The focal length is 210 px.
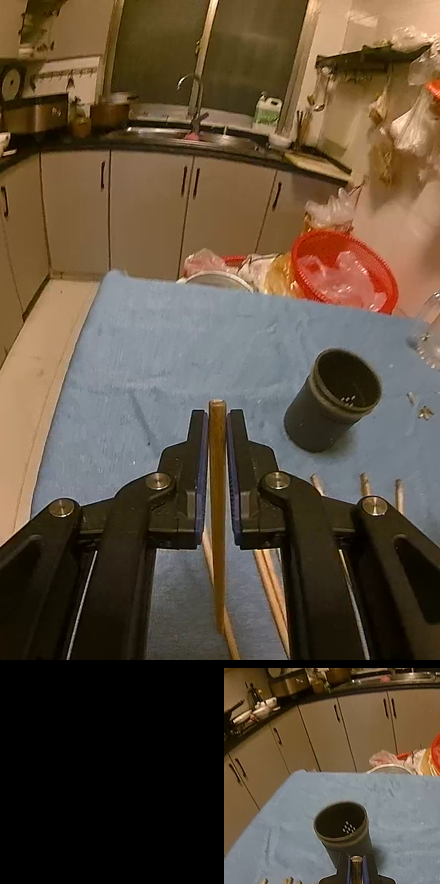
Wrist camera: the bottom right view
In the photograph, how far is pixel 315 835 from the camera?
434mm

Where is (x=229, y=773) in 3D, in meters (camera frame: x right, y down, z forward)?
(-0.597, -0.031, 1.130)

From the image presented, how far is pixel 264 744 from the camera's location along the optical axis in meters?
1.375

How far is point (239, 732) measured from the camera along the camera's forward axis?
1280mm

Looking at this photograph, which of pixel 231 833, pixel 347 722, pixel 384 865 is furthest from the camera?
pixel 347 722

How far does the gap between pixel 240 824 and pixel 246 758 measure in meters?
0.407

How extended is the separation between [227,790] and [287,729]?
2.197ft

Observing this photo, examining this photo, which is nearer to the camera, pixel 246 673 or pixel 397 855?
pixel 397 855

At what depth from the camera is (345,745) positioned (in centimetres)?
171.7

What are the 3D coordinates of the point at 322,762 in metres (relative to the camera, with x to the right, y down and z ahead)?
(-0.082, -0.122, 1.925)

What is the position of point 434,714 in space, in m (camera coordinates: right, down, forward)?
(0.659, -0.426, 1.243)

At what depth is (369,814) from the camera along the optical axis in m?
0.444

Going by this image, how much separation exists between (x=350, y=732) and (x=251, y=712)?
0.826 m

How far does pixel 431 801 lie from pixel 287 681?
1.460m

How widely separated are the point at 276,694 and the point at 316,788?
1341 millimetres

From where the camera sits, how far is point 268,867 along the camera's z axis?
1.286 ft

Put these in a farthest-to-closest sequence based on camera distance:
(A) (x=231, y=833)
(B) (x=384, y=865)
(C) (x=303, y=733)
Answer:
(C) (x=303, y=733), (A) (x=231, y=833), (B) (x=384, y=865)

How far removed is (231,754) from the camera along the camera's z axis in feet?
3.739

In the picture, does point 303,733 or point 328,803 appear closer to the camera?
point 328,803

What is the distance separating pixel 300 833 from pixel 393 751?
1.262 m

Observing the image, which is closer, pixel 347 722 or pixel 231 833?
pixel 231 833

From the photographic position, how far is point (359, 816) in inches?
12.82

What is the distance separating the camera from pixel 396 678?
1.393 metres
